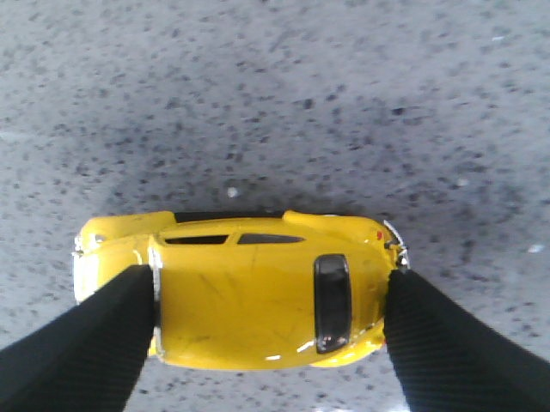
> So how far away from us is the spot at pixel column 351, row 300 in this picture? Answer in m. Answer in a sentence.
The range from the camera to the spot at pixel column 351, row 300 is 0.108 meters.
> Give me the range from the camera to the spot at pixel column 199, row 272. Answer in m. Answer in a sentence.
Looking through the camera, the spot at pixel column 199, row 272 is about 0.108 meters away.
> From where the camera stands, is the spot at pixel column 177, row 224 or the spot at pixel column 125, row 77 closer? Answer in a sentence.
In the depth comparison of the spot at pixel column 177, row 224 and the spot at pixel column 125, row 77, the closer one is the spot at pixel column 177, row 224.
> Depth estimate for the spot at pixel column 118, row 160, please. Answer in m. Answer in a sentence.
The camera sees the spot at pixel column 118, row 160 at a depth of 0.158 meters.
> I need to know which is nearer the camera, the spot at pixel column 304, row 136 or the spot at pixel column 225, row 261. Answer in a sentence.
From the camera's viewpoint, the closer of the spot at pixel column 304, row 136 and the spot at pixel column 225, row 261 is the spot at pixel column 225, row 261.
